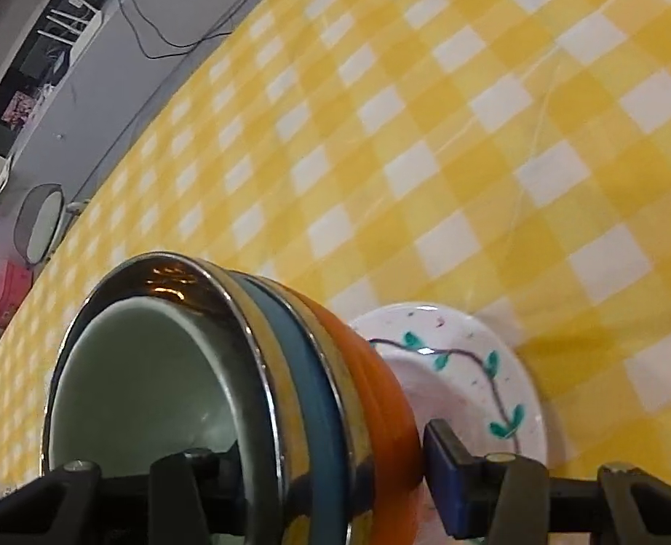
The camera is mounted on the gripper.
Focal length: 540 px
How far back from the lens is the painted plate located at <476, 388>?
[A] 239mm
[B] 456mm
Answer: A
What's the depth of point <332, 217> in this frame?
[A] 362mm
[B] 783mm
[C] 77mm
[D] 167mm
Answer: A
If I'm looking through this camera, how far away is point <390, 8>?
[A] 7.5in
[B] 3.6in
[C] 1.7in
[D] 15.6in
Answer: D
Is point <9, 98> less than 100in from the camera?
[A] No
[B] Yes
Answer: B
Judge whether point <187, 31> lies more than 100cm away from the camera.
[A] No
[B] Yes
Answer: B
